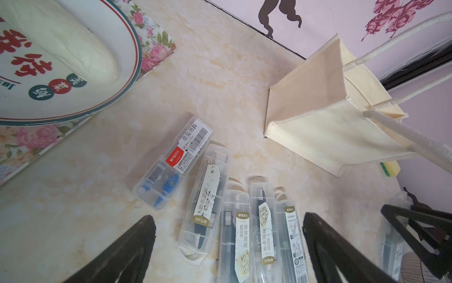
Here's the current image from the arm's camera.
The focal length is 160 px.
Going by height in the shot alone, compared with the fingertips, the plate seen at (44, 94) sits higher.
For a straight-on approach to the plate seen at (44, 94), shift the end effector 19.4 centimetres left and 4.9 centimetres up.
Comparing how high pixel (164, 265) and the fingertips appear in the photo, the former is lower.
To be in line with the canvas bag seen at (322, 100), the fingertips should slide 13.5 centimetres right.
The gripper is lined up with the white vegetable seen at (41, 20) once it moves 17.6 centimetres left and 11.2 centimetres up.
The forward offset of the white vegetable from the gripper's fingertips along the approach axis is 11.7 centimetres.
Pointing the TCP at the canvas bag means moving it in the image up.
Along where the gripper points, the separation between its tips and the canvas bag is 16.0 centimetres.
